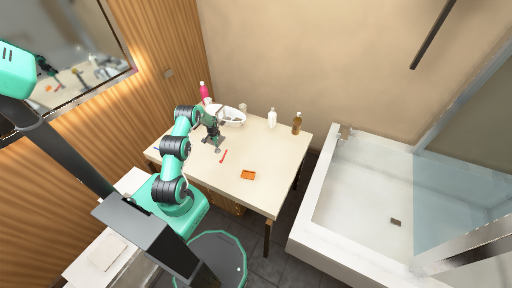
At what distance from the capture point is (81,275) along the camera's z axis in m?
1.303

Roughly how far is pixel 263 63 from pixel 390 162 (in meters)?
1.601

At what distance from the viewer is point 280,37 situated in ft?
5.924

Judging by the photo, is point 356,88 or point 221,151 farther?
point 356,88

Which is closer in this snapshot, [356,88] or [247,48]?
[356,88]

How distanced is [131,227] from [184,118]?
1.374 feet

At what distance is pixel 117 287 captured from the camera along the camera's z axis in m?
1.343

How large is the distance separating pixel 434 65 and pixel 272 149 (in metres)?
1.296

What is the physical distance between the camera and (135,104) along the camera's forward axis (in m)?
1.733

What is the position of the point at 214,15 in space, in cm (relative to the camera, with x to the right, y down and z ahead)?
(-40.1, -124.1, 195.4)

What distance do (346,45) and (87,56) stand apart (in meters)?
1.835

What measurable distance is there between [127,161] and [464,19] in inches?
105.50

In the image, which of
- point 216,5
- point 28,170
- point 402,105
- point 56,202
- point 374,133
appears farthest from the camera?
point 374,133

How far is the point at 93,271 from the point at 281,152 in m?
1.469

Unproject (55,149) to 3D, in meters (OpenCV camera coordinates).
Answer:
(-0.523, 0.014, 0.528)

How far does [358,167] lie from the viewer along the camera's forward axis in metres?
2.188

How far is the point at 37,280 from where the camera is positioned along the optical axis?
149.7 cm

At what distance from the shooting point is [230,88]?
2508 millimetres

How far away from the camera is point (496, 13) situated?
45.44 inches

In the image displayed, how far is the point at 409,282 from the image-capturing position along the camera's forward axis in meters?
1.188

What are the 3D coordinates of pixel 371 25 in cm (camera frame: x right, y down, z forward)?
(82.8, -85.0, 145.2)

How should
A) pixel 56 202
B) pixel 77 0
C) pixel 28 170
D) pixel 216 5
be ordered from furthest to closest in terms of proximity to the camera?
pixel 216 5, pixel 56 202, pixel 28 170, pixel 77 0

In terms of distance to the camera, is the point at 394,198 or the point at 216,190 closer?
the point at 216,190
